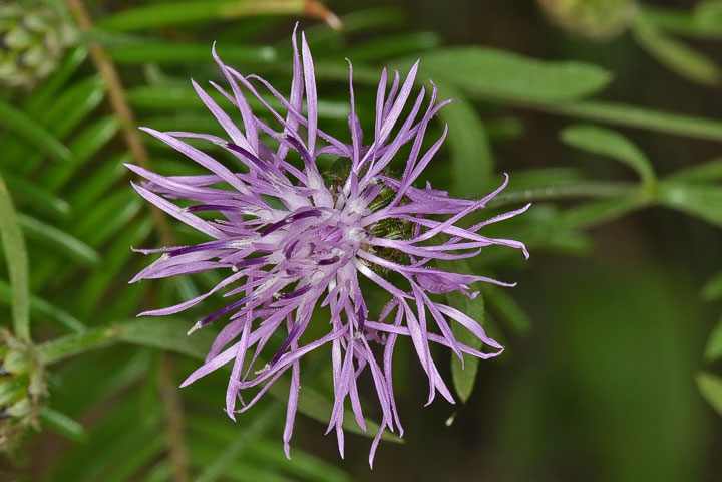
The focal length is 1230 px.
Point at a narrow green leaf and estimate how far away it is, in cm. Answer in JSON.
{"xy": [188, 347], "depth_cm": 12.4}
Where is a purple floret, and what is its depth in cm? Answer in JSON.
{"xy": [320, 243], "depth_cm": 11.2}
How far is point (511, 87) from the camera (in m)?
0.144
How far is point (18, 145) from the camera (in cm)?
14.1
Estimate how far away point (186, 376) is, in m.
0.150
